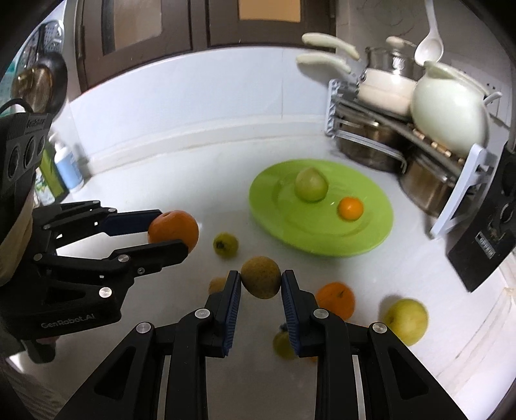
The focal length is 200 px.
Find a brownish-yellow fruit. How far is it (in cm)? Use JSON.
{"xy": [261, 276], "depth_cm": 11.4}
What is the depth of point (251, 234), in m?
0.26
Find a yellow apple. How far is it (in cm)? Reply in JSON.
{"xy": [407, 320], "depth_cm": 12.0}
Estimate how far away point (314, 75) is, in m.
0.39
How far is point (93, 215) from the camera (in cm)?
11.4
